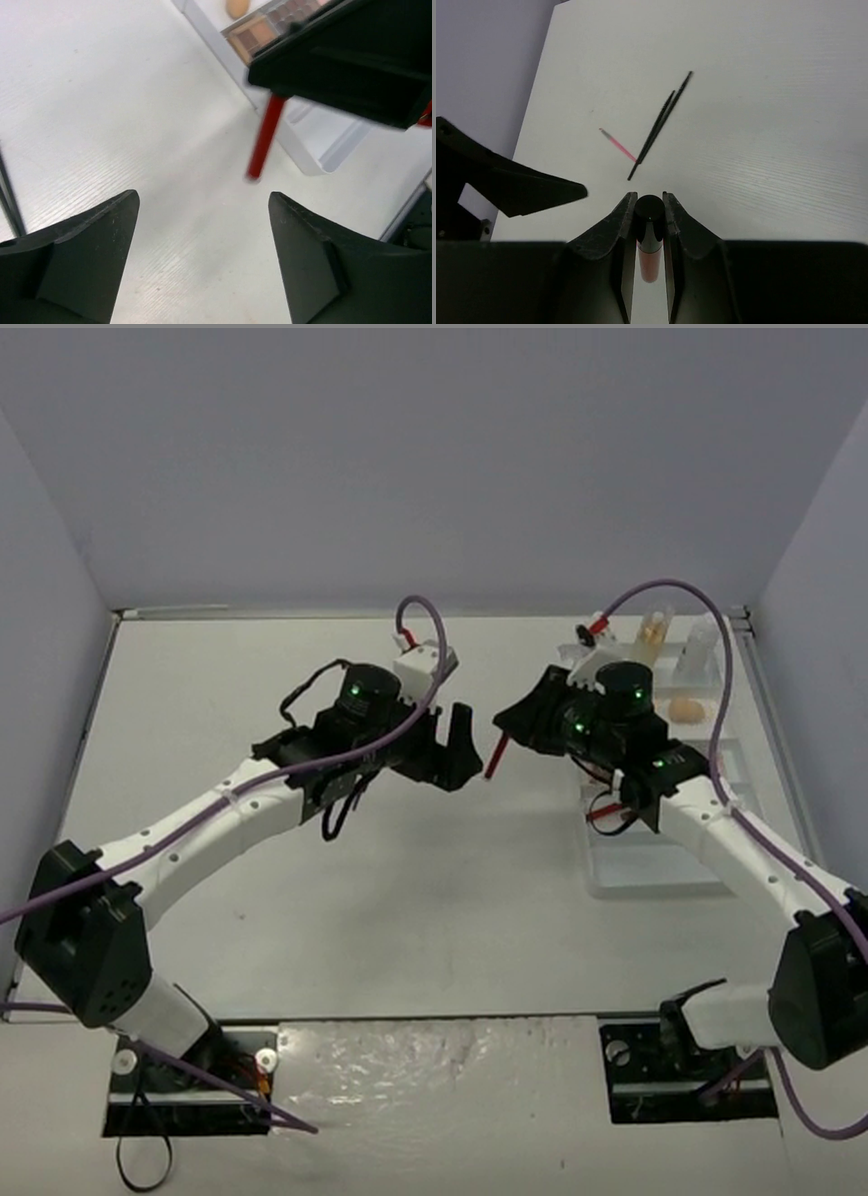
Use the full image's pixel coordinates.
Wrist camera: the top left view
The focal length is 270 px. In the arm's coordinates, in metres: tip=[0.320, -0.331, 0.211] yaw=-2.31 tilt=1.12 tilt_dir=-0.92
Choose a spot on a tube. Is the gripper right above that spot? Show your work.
Tube: pixel (264, 138)
Spot straight below the gripper: (156, 208)
Error right in the picture ≈ 0.035 m
Error up in the picture ≈ 0.034 m
Picture right, in the arm's axes = (cos(yaw), sin(yaw)) = (cos(-2.31), sin(-2.31)) = (-0.674, -0.739)
Picture up, in the arm's axes = (-sin(yaw), cos(yaw)) = (0.739, -0.674)
Move = error right × picture right + error up × picture up = 0.035 × (-0.674, -0.739) + 0.034 × (0.739, -0.674) = (0.002, -0.049) m
New position = tip + move = (0.320, -0.331) + (0.002, -0.049) = (0.322, -0.380) m
Distance to move = √(0.002² + (-0.049)²) = 0.049 m
Lined up (within 0.02 m)? 0.049 ≥ 0.02, so no
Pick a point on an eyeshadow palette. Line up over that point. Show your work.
Eyeshadow palette: pixel (258, 32)
Spot straight below the gripper: (156, 208)
Error right in the picture ≈ 0.126 m
Error up in the picture ≈ 0.248 m
Picture right, in the arm's axes = (cos(yaw), sin(yaw)) = (cos(-2.31), sin(-2.31)) = (-0.674, -0.739)
Picture up, in the arm's axes = (-sin(yaw), cos(yaw)) = (0.739, -0.674)
Move = error right × picture right + error up × picture up = 0.126 × (-0.674, -0.739) + 0.248 × (0.739, -0.674) = (0.098, -0.260) m
New position = tip + move = (0.320, -0.331) + (0.098, -0.260) = (0.418, -0.591) m
Distance to move = √(0.098² + (-0.260)²) = 0.278 m
Lined up before moving (within 0.02 m)? 0.278 ≥ 0.02, so no
